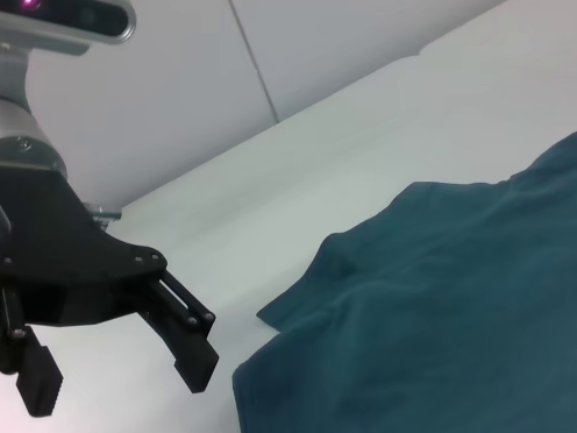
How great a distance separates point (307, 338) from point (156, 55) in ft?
1.582

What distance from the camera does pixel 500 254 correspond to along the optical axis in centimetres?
44.6

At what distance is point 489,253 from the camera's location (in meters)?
0.452

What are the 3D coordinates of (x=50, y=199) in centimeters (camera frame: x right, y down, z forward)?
(-12.5, -0.9, 36.9)

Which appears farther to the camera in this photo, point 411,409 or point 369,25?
point 369,25

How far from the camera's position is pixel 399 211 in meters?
0.549

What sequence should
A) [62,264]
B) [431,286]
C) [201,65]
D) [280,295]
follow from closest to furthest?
[62,264], [431,286], [280,295], [201,65]

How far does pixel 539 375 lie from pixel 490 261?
0.342ft

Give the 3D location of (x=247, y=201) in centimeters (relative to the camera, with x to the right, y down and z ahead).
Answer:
(-4.1, -1.4, 69.7)

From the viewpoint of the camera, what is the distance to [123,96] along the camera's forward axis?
816mm

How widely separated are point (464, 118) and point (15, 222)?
1.458ft

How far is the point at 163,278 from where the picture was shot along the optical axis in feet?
1.143

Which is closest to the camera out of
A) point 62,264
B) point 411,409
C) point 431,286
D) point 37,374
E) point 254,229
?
point 37,374

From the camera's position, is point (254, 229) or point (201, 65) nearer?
point (254, 229)

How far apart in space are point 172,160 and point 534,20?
1.456 ft

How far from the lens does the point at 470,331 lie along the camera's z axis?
1.306 feet

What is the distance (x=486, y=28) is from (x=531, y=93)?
0.756ft

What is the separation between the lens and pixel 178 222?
0.723 m

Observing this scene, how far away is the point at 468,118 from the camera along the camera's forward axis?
0.656 metres

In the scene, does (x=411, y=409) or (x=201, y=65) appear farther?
(x=201, y=65)

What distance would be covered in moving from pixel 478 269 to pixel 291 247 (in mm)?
178

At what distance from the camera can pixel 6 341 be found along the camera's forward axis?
28.4cm

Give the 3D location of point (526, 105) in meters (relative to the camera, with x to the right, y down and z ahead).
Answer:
(0.207, -0.096, 0.630)
